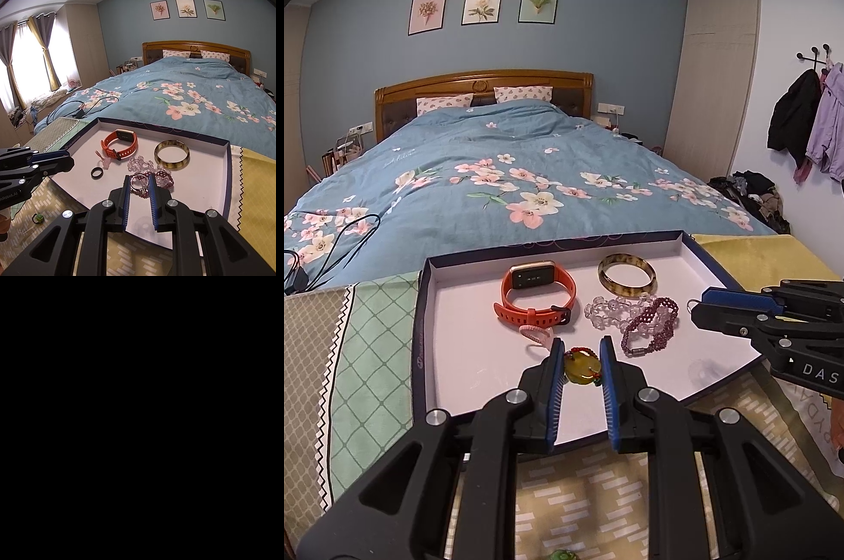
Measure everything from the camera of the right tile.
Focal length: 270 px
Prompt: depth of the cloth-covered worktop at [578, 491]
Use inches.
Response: 5 in.

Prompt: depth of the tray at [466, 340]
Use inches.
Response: 8 in.

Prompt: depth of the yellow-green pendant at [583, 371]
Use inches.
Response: 5 in.

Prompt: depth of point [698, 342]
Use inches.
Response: 8 in.

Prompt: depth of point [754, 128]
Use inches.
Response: 50 in.

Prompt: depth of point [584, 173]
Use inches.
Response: 32 in.

